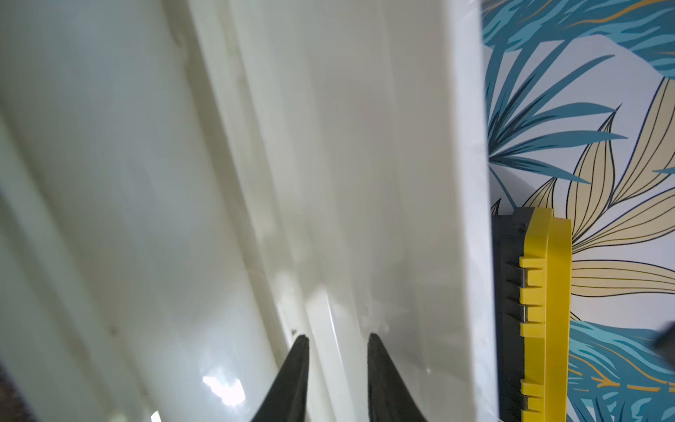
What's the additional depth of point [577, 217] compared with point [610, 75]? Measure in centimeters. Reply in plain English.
Approximately 6.1 cm.

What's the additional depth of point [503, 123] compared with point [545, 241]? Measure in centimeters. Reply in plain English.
Approximately 13.1 cm.

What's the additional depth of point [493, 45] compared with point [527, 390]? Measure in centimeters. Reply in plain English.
Approximately 7.2 cm.

